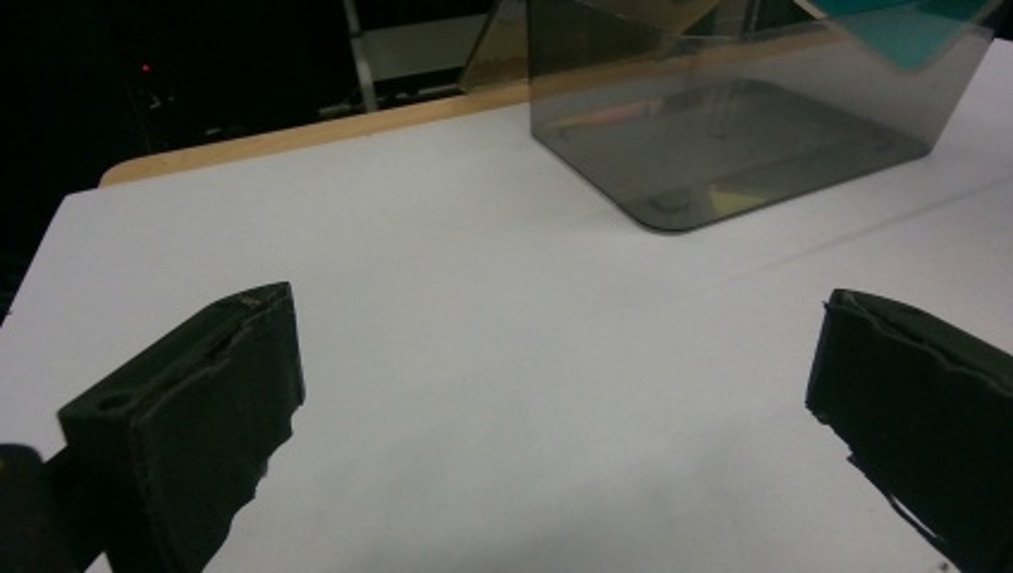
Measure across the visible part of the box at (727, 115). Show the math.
True size: about 25.5 cm
Edges: (531, 115), (949, 115)
Size in pixels = 949 - 531 = 418 px
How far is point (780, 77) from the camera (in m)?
0.24
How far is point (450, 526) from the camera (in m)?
0.16
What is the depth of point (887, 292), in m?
0.24
